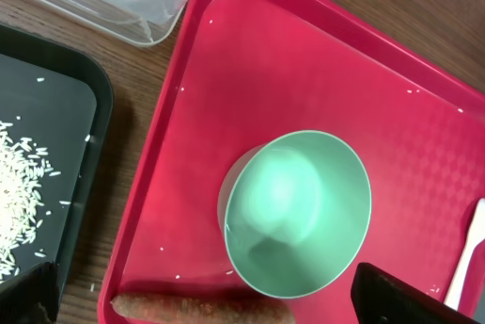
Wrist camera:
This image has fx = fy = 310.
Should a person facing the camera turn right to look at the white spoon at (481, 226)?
no
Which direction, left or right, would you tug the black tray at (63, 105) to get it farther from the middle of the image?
left
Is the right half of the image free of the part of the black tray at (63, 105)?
yes
